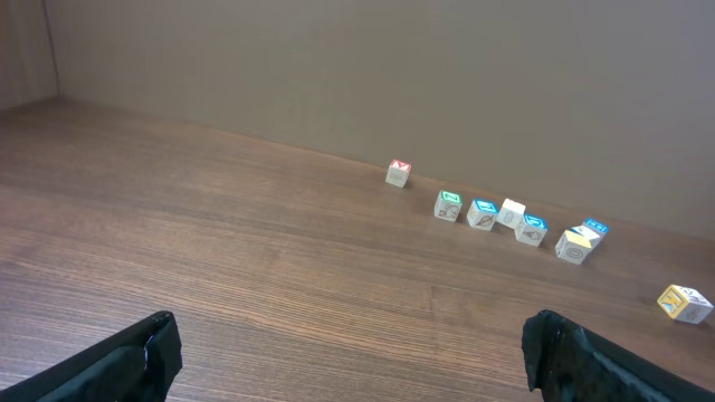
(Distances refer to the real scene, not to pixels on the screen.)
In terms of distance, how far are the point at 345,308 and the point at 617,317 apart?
311mm

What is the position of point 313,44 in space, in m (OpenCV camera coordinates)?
(-0.069, -0.239, 0.546)

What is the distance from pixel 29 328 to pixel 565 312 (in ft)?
1.57

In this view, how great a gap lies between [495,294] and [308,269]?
203 millimetres

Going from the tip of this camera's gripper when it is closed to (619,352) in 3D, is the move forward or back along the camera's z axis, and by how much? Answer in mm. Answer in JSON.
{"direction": "back", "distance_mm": 26}

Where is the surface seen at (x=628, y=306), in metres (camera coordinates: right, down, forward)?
(0.319, 0.124, 0.425)

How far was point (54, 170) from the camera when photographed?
42.1cm

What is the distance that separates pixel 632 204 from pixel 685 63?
0.771ft

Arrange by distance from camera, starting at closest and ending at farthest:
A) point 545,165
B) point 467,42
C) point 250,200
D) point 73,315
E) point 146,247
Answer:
point 73,315, point 146,247, point 250,200, point 467,42, point 545,165

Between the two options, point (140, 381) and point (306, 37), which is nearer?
point (140, 381)

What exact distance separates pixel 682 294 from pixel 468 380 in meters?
0.32

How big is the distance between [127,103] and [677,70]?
2.832 ft

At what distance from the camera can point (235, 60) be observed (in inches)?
22.35

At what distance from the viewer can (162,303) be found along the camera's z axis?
0.960 ft

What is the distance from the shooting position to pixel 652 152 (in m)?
0.58

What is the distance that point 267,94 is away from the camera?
0.59 metres

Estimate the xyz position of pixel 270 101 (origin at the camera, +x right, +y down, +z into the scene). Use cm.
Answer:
(-14.4, -16.6, 59.4)

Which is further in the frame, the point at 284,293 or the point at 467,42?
the point at 467,42

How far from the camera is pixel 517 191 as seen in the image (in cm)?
63.5

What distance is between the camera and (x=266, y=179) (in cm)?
50.7

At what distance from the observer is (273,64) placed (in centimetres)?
56.6

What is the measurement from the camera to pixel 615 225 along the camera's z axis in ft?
2.06

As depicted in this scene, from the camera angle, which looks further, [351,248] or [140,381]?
[351,248]

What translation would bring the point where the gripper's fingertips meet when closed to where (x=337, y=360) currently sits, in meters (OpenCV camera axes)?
(-0.015, 0.089, 0.186)

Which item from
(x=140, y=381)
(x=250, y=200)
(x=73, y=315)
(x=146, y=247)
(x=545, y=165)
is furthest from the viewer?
(x=545, y=165)

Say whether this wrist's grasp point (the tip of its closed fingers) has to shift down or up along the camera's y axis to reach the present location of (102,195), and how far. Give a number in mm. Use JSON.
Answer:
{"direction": "up", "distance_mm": 40}

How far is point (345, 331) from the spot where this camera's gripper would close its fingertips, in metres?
0.23
